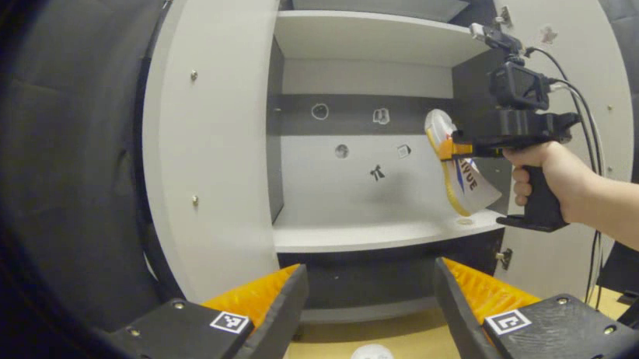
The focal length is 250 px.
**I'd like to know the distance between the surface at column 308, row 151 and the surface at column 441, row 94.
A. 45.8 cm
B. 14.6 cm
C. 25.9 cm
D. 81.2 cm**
C. 25.9 cm

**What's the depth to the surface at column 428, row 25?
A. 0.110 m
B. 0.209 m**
B. 0.209 m

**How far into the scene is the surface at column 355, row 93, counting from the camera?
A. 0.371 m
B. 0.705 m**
A. 0.371 m

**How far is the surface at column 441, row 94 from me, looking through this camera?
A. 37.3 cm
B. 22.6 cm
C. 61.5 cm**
A. 37.3 cm

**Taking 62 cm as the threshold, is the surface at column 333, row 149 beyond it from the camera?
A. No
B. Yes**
A. No

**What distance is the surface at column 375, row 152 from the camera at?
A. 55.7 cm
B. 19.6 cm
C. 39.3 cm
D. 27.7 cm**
C. 39.3 cm

